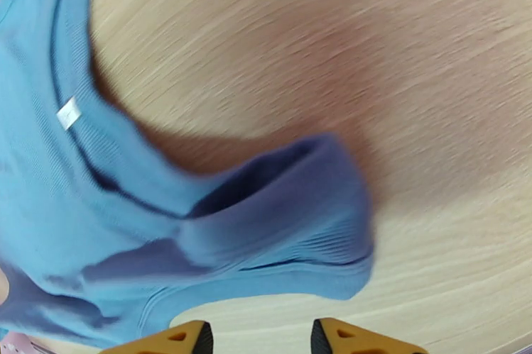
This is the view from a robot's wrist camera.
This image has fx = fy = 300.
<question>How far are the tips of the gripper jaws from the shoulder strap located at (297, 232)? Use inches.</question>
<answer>roughly 1.6 inches</answer>
